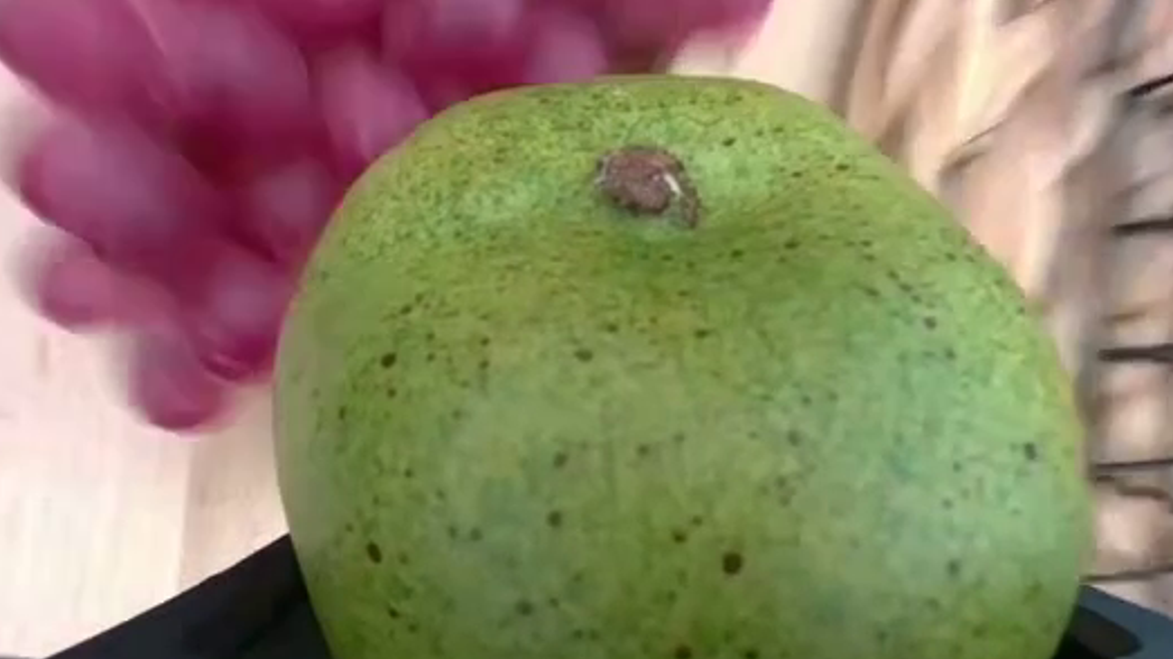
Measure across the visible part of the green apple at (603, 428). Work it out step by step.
Real size ≈ 7.1 cm
Opposite edges: (276, 428), (1079, 428)
Apparent size = 1079 − 276 = 803 px
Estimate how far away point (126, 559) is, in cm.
14.4
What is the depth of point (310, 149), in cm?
10.2
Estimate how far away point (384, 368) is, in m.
0.060
